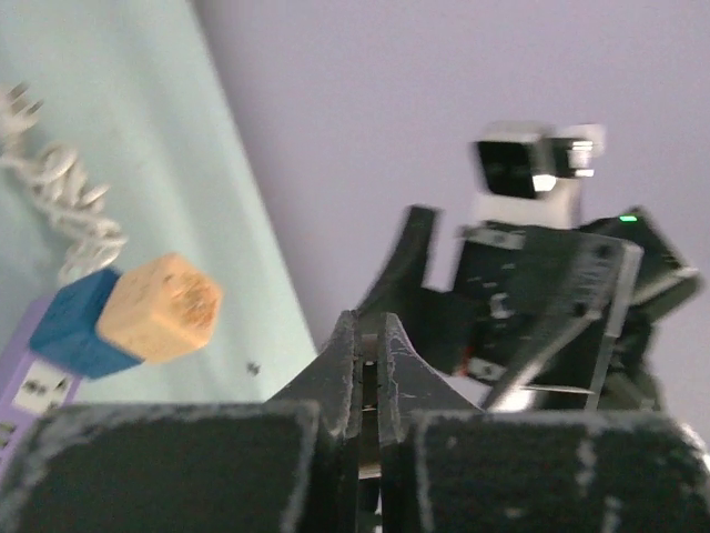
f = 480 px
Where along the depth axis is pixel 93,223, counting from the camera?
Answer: The camera is 0.426 meters from pixel 93,223.
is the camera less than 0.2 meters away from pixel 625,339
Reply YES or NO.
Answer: NO
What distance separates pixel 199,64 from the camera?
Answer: The camera is 0.722 meters from pixel 199,64.
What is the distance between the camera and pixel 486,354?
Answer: About 0.290 meters from the camera.
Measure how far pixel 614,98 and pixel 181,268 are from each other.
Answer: I get 0.612 meters.
